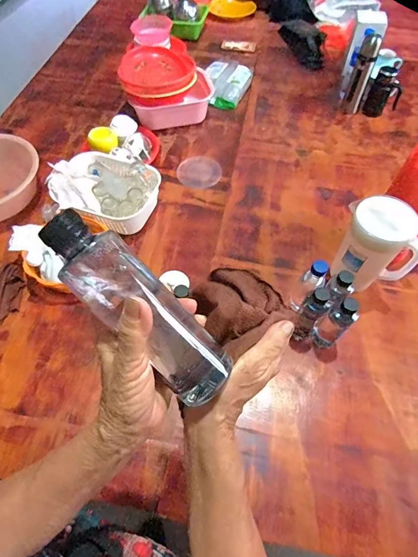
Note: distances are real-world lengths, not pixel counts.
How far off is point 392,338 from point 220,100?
3.415ft

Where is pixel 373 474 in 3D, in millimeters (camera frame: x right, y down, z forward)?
(308, 367, 645)

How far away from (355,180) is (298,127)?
313 millimetres

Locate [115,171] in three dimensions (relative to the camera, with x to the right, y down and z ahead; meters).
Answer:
(-0.272, -0.312, 1.003)

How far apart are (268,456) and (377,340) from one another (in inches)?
14.49

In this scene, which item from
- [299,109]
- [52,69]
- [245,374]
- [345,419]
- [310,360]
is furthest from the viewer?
[52,69]

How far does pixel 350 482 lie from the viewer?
0.646m

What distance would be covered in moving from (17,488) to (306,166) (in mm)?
1110

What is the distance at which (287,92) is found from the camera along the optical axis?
1356mm

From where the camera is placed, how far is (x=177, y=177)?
1.125m

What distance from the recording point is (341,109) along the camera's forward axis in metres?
1.286

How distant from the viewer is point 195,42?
162.2 cm

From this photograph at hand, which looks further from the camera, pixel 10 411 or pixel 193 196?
pixel 193 196

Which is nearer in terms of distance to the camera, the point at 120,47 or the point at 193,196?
the point at 193,196

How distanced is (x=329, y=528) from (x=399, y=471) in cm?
16.8

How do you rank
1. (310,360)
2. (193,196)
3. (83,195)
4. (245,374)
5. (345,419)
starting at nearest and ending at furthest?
(245,374) → (345,419) → (310,360) → (83,195) → (193,196)

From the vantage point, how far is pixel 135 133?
1.124 metres

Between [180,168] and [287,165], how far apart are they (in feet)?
1.152

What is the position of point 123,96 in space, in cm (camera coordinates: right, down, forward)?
(-33.1, -70.6, 133.5)

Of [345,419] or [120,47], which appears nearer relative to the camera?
[345,419]

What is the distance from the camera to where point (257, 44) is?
5.214 ft

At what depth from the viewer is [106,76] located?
144.4 centimetres

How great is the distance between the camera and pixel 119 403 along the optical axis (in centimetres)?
24.7
